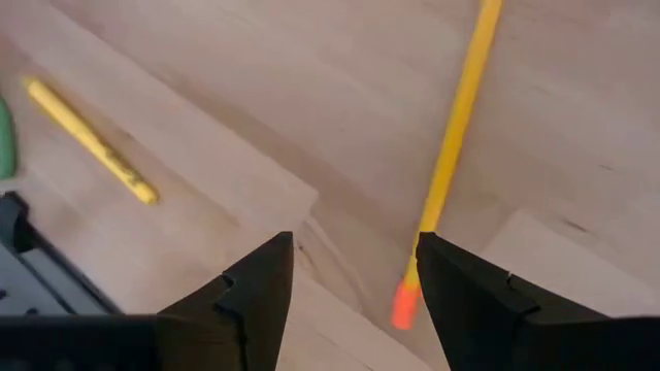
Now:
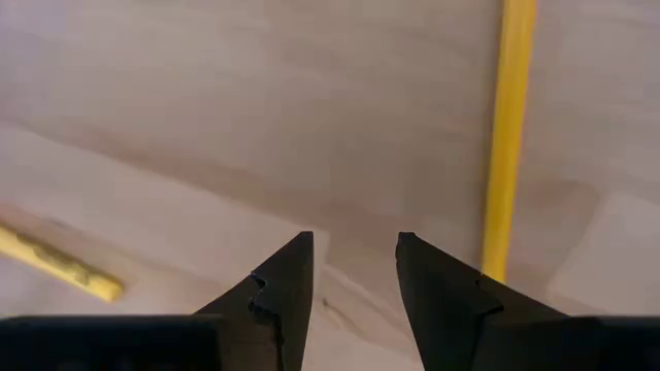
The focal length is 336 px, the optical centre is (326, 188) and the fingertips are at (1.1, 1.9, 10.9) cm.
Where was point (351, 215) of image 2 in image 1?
[337, 181]
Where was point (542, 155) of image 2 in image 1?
[477, 170]
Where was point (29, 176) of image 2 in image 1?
[122, 95]
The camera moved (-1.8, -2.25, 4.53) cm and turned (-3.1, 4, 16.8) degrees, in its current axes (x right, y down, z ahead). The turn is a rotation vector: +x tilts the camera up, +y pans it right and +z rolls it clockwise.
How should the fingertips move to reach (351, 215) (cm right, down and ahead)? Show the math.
Same point in image 1: (337, 181)
Lens distortion: small
Without the rotation = (337, 181) rotated by (3.1, -4, -16.8) degrees = (309, 164)
Parallax in y = 164 − 215 = -51 px
Pixels from centre = 164 − 188 = -24 px
Depth = (focal length × move down − pixels from centre × move ahead) / parallax = (336 × (-2.25) − (-24) × 4.53) / (-51) = (-756 − (-108.72)) / (-51) = -647.28 / (-51) = 12.7 cm
Right of the camera = (x − centre x) × depth / focal length = (351 − 326) × 12.7 / 336 = 0.9 cm
Down from the camera = (y − centre y) × depth / focal length = (215 − 188) × 12.7 / 336 = 1.0 cm
Offset = (right, down, depth) − fingertips = (0.9, 1.0, 12.7) − (1.1, 1.9, 10.9) = (-0.2, -0.9, 1.8) cm
If I closed now, would that point be between the fingertips? no
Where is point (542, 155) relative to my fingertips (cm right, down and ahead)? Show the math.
Same point in image 1: (477, 170)
Lens distortion: small
Without the rotation = (477, 170) rotated by (3.1, -4, -16.8) degrees = (437, 114)
Parallax in x = 437 − 542 = -105 px
Pixels from centre = 437 − 326 = 111 px
Depth = (focal length × move right − pixels from centre × move ahead) / parallax = (336 × (-1.8) − 111 × 4.53) / (-105) = (-604.8 − 502.83) / (-105) = -1107.63 / (-105) = 10.5 cm
Right of the camera = (x − centre x) × depth / focal length = (542 − 326) × 10.5 / 336 = 6.8 cm
Down from the camera = (y − centre y) × depth / focal length = (155 − 188) × 10.5 / 336 = -1.0 cm
Offset = (right, down, depth) − fingertips = (6.8, -1.0, 10.5) − (1.1, 1.9, 10.9) = (5.7, -2.9, -0.4) cm
If I closed now, would that point be between the fingertips? no
